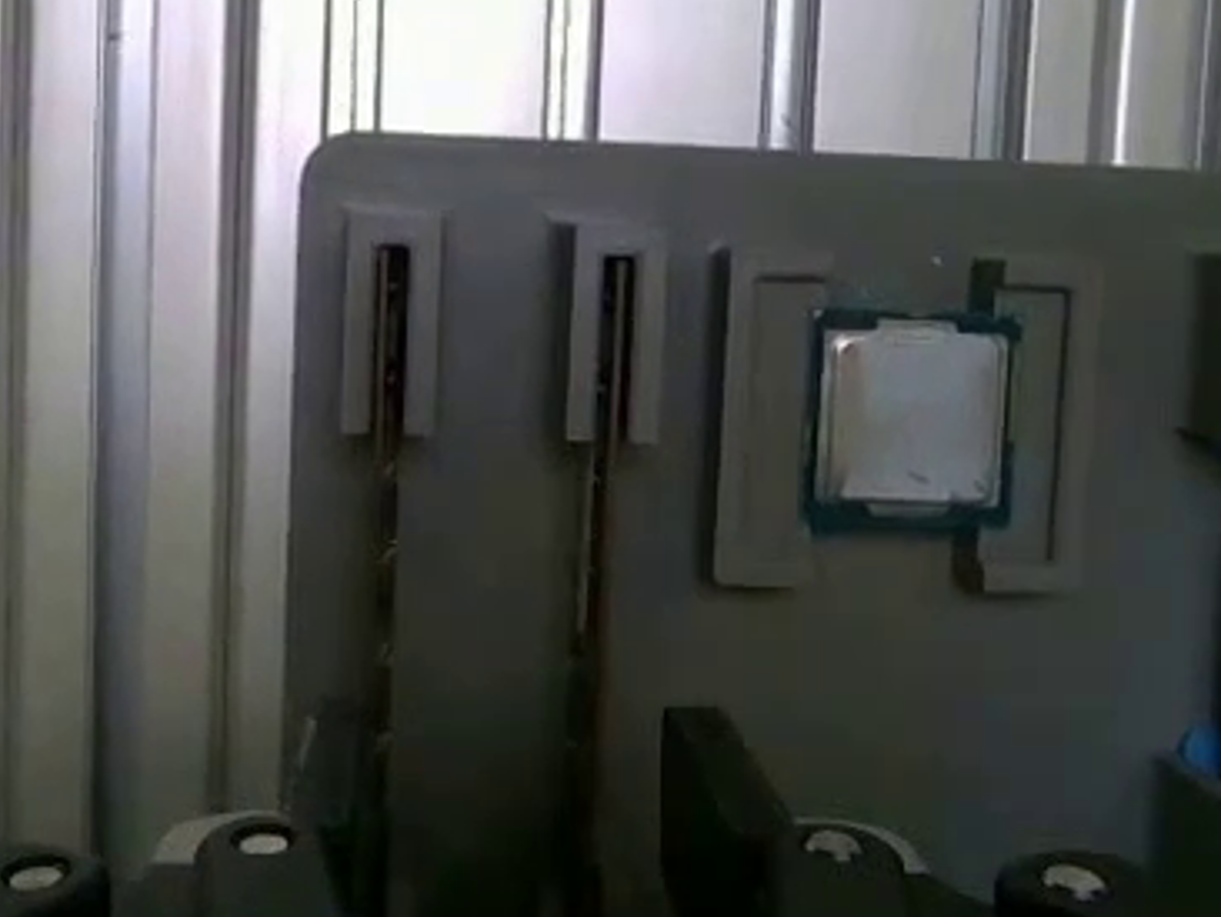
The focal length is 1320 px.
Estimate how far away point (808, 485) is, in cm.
22.4
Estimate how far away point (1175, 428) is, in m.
0.234
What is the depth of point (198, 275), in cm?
23.5
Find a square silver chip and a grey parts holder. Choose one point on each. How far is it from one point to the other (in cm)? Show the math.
Square silver chip: pixel (915, 388), depth ≈ 22.1 cm
Grey parts holder: pixel (962, 688), depth ≈ 23.7 cm
Offset across the image ≈ 5.7 cm
Depth offset = 23.7 - 22.1 = 1.6 cm
Total distance = √(offset across the image² + depth offset²) = √(5.7² + 1.6²) = 5.9 cm
